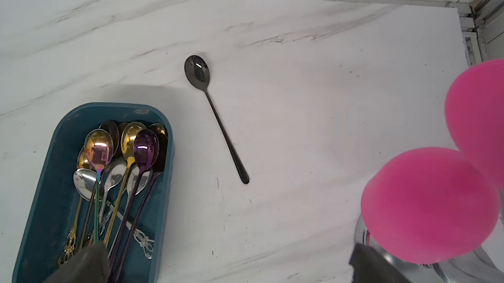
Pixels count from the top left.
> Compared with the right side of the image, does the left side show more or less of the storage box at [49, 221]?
more
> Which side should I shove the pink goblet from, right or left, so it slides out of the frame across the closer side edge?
left
